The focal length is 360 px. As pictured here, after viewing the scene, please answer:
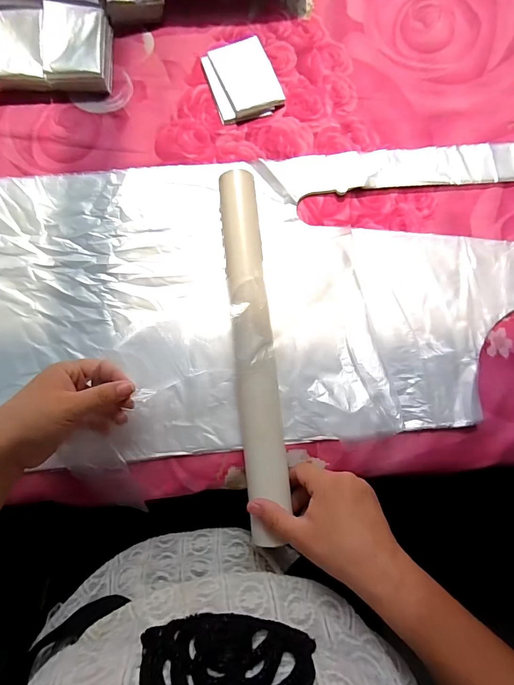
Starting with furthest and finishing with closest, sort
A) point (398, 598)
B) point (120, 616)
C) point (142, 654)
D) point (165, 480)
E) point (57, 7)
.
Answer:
point (57, 7) → point (165, 480) → point (120, 616) → point (398, 598) → point (142, 654)

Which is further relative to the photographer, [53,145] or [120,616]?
[53,145]

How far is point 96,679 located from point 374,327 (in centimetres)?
34.2

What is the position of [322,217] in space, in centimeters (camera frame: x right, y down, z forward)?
(7.3, -13.9, 40.4)

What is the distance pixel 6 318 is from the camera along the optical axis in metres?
0.368

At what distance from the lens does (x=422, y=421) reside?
0.366 metres

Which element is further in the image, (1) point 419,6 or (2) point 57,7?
(1) point 419,6

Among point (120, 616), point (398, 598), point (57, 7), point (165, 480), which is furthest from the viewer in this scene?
point (57, 7)

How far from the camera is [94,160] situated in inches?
15.79

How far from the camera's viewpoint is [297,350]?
36.4cm

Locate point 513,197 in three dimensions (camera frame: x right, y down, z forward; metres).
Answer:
(0.291, -0.165, 0.411)

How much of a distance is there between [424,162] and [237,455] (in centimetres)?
38.3

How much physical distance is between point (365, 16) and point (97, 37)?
12.47 inches

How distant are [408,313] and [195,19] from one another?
42.1 cm

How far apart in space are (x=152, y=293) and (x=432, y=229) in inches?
12.39

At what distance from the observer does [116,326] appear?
370mm

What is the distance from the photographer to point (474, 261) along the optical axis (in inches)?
15.48

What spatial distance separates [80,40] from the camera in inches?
15.47

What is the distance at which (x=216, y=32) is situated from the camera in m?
0.429

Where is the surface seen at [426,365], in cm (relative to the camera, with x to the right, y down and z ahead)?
(17.6, 2.4, 37.5)

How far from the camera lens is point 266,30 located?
431mm

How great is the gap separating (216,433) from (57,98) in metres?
0.414

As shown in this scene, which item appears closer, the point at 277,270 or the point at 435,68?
the point at 277,270
